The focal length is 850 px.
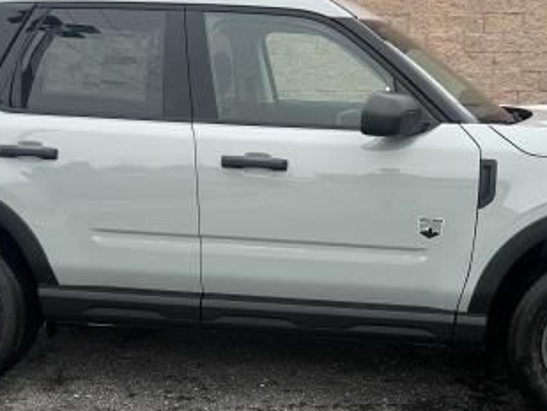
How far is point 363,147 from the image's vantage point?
3.62 meters

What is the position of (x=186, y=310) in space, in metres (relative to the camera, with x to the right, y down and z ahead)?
(-0.40, 0.49, 3.92)

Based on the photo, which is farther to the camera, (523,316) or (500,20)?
(500,20)

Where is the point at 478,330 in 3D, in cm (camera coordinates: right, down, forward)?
(91, 55, 371)

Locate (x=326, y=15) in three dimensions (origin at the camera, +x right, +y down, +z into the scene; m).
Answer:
(0.24, -0.84, 3.82)

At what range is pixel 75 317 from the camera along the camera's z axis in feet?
13.3

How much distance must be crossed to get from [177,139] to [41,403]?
1.44 metres

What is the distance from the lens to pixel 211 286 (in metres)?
3.88

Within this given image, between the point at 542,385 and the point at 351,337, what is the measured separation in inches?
34.2

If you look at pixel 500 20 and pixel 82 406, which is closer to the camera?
pixel 82 406

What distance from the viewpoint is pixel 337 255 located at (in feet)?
12.2

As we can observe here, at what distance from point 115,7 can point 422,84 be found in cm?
144

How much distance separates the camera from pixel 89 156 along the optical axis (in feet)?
12.6

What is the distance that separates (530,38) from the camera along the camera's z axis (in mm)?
9555

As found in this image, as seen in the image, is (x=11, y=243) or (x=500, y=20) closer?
(x=11, y=243)

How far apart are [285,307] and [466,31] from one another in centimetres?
668

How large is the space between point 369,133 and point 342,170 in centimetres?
21

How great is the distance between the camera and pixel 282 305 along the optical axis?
3.82 meters

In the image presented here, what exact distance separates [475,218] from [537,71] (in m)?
6.52

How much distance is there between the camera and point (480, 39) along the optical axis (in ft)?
31.7

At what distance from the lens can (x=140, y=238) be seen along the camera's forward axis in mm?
3880
